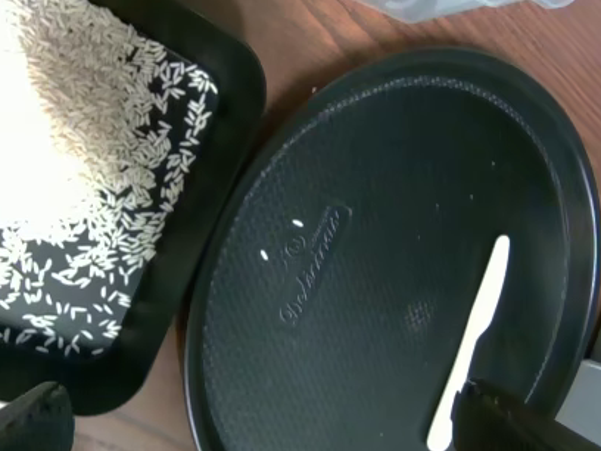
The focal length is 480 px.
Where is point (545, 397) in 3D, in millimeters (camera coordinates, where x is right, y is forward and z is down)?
(215, 433, 151)

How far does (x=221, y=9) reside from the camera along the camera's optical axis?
253mm

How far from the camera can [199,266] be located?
261mm

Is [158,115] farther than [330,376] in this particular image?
No

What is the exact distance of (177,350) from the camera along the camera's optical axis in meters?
0.27

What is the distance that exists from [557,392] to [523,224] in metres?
0.16

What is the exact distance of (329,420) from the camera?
330mm

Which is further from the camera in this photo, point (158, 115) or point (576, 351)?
point (576, 351)

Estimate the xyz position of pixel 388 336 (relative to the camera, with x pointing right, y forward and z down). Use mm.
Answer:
(61, 344, 79)

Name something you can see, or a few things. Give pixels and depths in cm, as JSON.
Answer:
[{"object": "black rectangular tray", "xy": [134, 336], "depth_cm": 24.8}]

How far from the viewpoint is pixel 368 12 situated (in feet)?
0.97

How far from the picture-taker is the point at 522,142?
1.231ft

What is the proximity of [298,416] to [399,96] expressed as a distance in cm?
22.0

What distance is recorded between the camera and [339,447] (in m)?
0.34

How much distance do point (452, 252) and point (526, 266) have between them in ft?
0.28

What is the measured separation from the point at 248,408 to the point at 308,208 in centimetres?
13.1

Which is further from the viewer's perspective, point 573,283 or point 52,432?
point 573,283

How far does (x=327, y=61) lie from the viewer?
0.948ft
